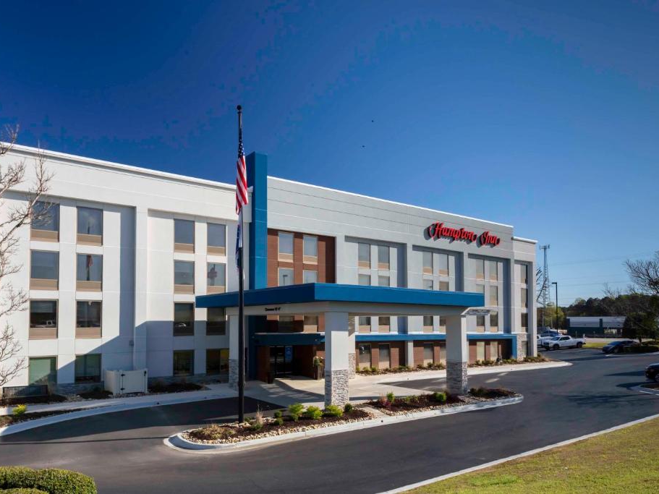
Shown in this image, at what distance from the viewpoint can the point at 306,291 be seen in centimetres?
2187

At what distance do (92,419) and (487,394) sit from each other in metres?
18.3

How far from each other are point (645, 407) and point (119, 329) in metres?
25.9

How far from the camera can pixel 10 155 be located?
25.2m

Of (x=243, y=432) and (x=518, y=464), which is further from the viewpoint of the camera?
(x=243, y=432)

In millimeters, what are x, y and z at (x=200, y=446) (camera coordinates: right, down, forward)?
(-4103, 6361, 16855)

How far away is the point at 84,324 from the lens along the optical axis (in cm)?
2757

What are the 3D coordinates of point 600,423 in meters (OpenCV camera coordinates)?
(10.28, 6.70, 20.51)

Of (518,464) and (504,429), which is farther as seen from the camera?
(504,429)

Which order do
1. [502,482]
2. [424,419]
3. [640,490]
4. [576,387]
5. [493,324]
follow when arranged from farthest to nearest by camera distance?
[493,324] > [576,387] > [424,419] > [502,482] > [640,490]

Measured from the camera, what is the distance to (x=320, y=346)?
3459 centimetres

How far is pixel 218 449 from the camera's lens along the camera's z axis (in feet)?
55.0

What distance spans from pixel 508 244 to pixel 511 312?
633cm

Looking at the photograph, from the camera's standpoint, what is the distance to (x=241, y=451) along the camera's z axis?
54.6 feet

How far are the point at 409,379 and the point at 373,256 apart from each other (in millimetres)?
9435

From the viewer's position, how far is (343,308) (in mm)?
22855

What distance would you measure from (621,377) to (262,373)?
77.1 ft

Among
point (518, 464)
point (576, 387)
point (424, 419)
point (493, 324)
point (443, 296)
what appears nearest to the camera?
point (518, 464)

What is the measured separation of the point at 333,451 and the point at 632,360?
4214cm

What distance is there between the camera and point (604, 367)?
142 feet

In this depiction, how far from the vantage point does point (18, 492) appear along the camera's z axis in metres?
7.65

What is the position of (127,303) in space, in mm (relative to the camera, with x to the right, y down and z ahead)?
(-11112, 3109, 29014)

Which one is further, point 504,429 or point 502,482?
point 504,429
